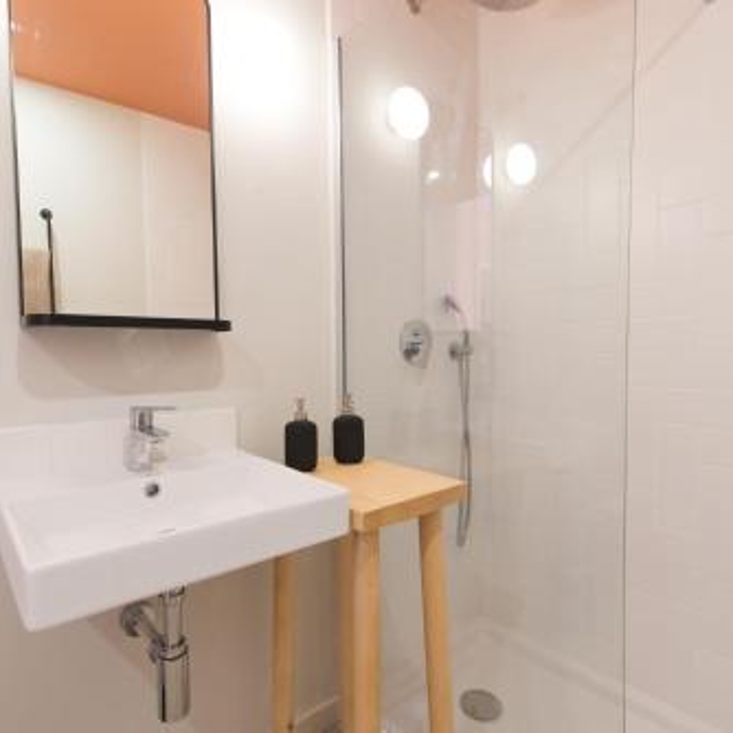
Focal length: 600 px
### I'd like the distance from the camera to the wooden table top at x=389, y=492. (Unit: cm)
~114.7 centimeters

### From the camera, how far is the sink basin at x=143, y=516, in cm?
~107.5 centimeters

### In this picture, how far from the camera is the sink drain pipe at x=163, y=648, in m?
~1.012 meters

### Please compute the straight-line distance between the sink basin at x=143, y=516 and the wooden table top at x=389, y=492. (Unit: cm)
~45.7 centimeters

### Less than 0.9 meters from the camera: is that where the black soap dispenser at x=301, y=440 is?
no

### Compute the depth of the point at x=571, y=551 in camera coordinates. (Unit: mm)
~1492 millimeters

